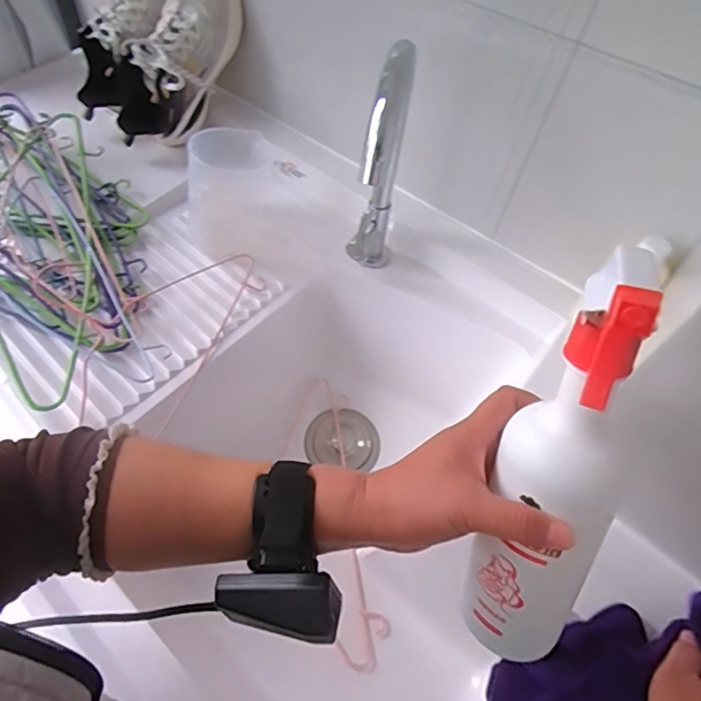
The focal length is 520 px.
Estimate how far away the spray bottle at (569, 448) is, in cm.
27.9
